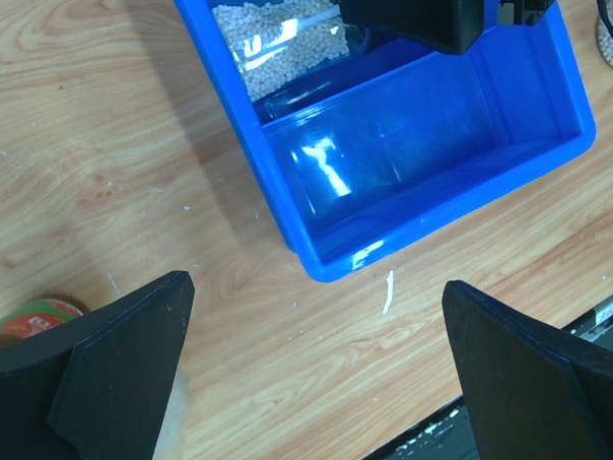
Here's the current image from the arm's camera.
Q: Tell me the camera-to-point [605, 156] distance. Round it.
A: around 37 cm
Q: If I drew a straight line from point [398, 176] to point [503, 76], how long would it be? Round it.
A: around 10 cm
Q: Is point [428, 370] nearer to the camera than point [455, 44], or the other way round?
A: point [455, 44]
